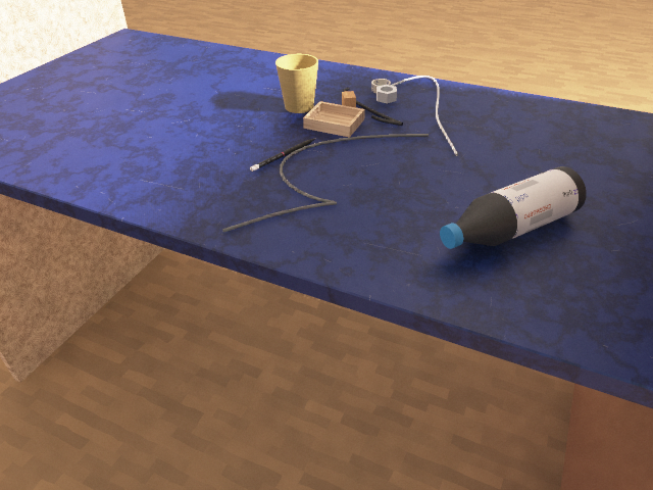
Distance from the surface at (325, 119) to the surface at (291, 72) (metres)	0.103
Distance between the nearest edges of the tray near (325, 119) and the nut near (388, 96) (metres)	0.081
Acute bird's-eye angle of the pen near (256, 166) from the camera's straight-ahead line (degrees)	47
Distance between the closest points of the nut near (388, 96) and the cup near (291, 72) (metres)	0.122
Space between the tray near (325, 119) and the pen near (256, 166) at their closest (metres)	0.031
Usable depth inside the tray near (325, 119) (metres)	0.015
